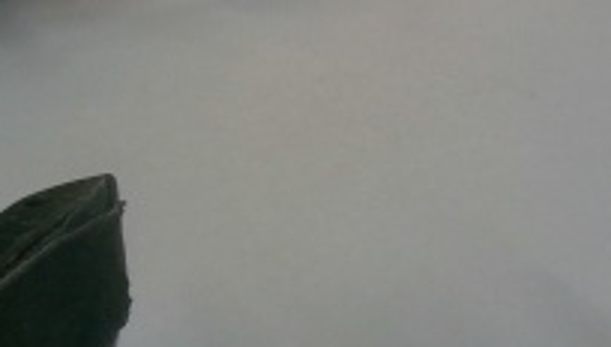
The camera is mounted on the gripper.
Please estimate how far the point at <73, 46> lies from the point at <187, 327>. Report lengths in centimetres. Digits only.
16.8

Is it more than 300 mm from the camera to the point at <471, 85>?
no

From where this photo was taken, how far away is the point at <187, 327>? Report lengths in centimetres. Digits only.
18.2

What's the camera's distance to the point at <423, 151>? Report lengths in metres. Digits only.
0.229

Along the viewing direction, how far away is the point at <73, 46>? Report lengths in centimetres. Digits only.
29.9

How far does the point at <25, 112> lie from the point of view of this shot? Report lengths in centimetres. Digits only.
26.4

